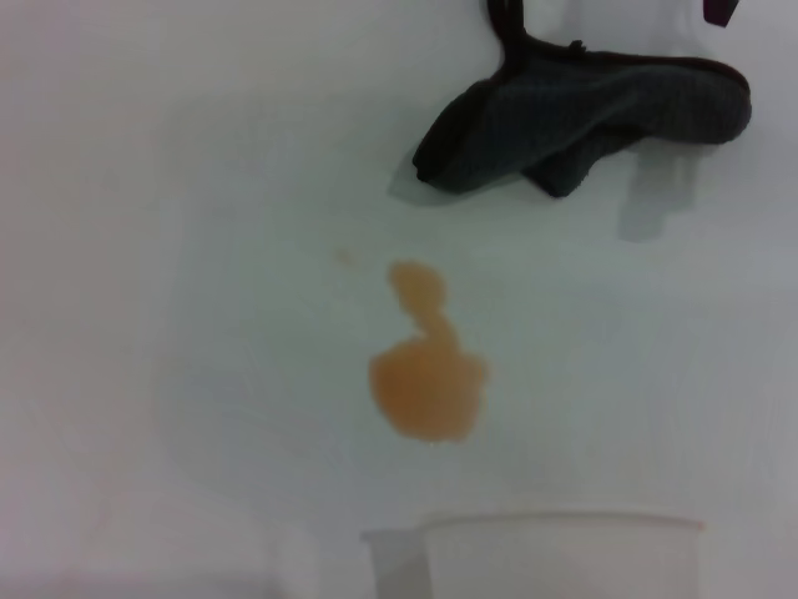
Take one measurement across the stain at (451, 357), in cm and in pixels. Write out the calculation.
Actual span ≈ 3.2 cm
Endpoints: (394, 346), (486, 364)
Span in pixels = sqrt((486 - 394)^2 + (364 - 346)^2) = 94 px
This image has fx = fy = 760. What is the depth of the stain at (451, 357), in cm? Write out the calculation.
Depth = focal length * actual span / span in pixels = 760 * 3.2 / 94 = 25.9 cm
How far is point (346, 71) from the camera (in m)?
0.317
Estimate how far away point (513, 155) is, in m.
0.277
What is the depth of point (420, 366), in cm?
25.8
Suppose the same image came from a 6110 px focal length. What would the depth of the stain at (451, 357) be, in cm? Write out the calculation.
Depth = focal length * actual span / span in pixels = 6110 * 3.2 / 94 = 208.0 cm
